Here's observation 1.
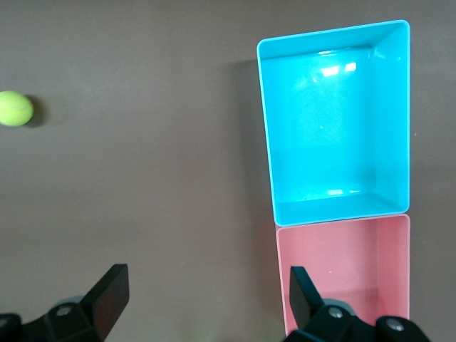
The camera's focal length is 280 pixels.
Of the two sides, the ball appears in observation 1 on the left.
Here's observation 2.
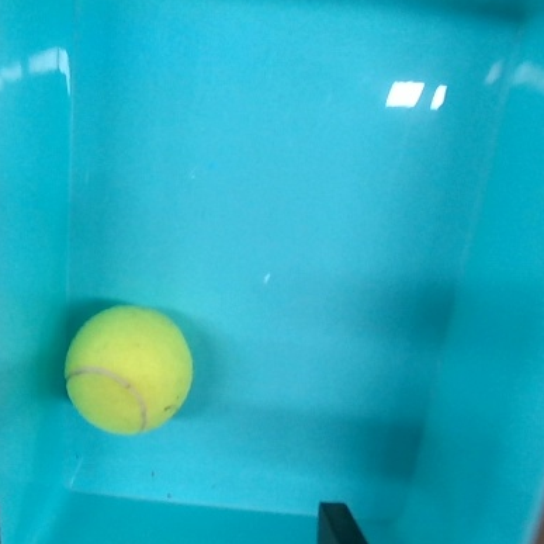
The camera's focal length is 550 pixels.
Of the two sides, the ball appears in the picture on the left.
